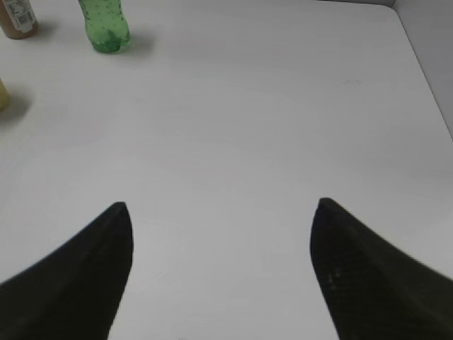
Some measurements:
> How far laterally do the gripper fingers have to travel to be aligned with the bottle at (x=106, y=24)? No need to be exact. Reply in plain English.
The left/right gap between the gripper fingers and the bottle at (x=106, y=24) measures 6 inches to the left.
